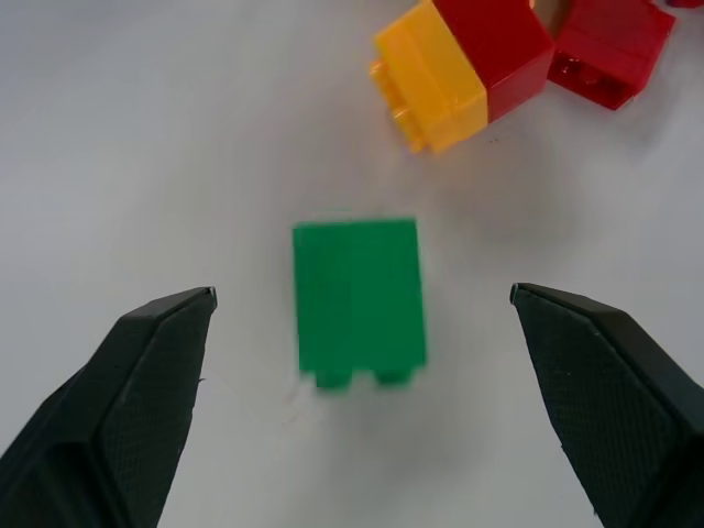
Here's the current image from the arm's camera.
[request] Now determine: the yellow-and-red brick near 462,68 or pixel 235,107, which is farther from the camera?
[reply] Pixel 235,107.
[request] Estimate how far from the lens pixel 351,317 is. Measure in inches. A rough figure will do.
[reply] Around 4 in.
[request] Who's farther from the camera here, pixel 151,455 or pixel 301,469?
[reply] Pixel 301,469.
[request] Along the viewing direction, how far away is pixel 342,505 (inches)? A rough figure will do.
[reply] Around 5 in.
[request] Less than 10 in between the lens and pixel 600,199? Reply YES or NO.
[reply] YES.
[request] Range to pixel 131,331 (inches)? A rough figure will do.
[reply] Around 3 in.
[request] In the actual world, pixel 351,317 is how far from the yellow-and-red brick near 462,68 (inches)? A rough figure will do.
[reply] Around 3 in.
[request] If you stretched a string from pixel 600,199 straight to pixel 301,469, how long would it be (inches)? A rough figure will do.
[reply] Around 5 in.
